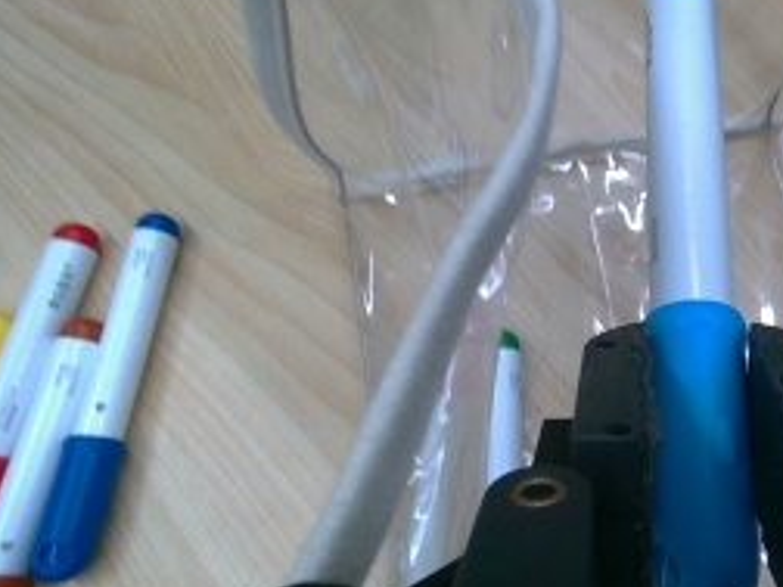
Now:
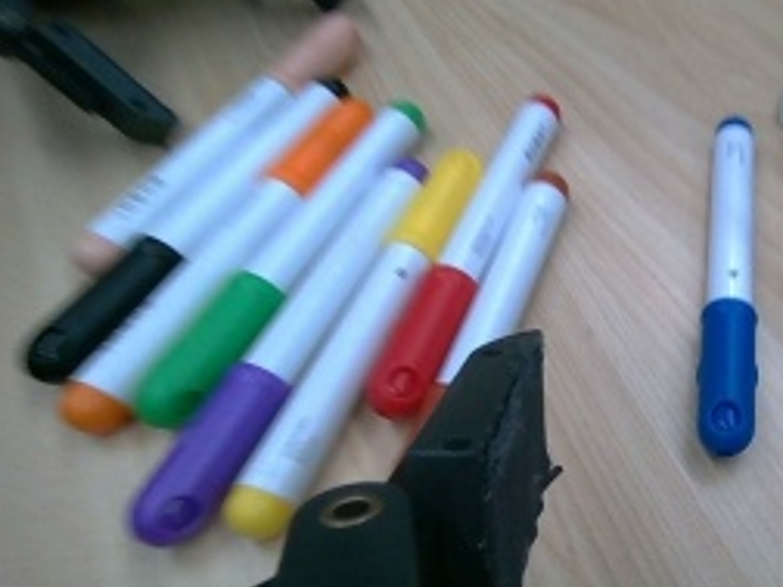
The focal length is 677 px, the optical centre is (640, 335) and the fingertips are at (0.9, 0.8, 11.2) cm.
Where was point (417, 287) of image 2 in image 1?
out of view
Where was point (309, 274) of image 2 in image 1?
out of view
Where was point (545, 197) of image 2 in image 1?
[68, 351]
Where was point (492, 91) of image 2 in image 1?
[32, 208]
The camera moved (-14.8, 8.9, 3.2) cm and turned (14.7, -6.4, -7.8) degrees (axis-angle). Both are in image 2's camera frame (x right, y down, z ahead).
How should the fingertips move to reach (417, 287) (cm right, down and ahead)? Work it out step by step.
Match in image 1: out of view, so can't triangulate
Depth ≈ 20.0 cm
Right of the camera = (x - centre x) * depth / focal length = (417 - 640) * 20.0 / 677 = -6.6 cm
Down from the camera = (y - centre y) * depth / focal length = (287 - 335) * 20.0 / 677 = -1.4 cm
Offset = (right, down, depth) - fingertips = (-6.6, -1.4, 20.0) - (0.9, 0.8, 11.2) = (-7.5, -2.2, 8.8) cm
If I closed now, would that point be between the fingertips? no
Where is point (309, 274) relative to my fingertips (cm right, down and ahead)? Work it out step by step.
Match in image 1: out of view, so can't triangulate
Depth ≈ 20.0 cm
Right of the camera = (x - centre x) * depth / focal length = (309 - 640) * 20.0 / 677 = -9.8 cm
Down from the camera = (y - centre y) * depth / focal length = (274 - 335) * 20.0 / 677 = -1.8 cm
Offset = (right, down, depth) - fingertips = (-9.8, -1.8, 20.0) - (0.9, 0.8, 11.2) = (-10.7, -2.6, 8.8) cm
If I closed now, would that point be between the fingertips? no
